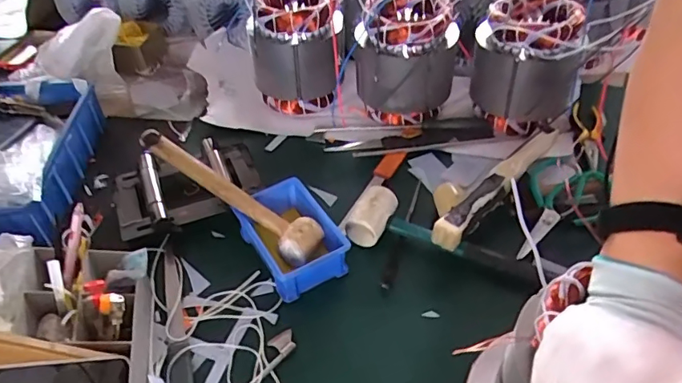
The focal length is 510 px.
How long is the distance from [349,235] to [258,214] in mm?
120

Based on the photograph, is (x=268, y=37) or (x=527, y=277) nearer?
(x=527, y=277)

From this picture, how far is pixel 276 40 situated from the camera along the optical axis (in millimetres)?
769

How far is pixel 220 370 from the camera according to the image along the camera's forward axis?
54.9 centimetres

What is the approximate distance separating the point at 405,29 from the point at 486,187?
0.836ft

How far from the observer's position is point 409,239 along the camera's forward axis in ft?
2.164

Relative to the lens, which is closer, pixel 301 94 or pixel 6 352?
pixel 6 352

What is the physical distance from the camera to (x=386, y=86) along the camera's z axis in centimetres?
75.7

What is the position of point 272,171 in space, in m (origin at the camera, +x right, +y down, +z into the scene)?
(-0.099, -0.029, 0.740)

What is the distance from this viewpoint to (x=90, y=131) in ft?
2.764

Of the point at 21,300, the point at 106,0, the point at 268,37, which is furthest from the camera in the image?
the point at 106,0

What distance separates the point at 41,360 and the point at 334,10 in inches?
23.90

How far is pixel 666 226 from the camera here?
353 millimetres

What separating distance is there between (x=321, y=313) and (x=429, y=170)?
283mm

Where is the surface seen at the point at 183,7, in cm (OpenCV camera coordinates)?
(-31.3, -36.5, 101.1)

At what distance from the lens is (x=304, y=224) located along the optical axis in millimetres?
623

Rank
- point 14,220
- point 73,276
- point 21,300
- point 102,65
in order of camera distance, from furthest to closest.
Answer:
point 102,65
point 14,220
point 73,276
point 21,300

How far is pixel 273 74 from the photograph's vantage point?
0.829 metres

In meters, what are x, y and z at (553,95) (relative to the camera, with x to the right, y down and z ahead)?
(0.295, -0.133, 0.716)

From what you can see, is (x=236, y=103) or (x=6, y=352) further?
(x=236, y=103)

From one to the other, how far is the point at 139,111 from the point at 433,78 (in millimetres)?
482

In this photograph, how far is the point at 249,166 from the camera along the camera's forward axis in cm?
74.2

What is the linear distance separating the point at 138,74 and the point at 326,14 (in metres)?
0.428
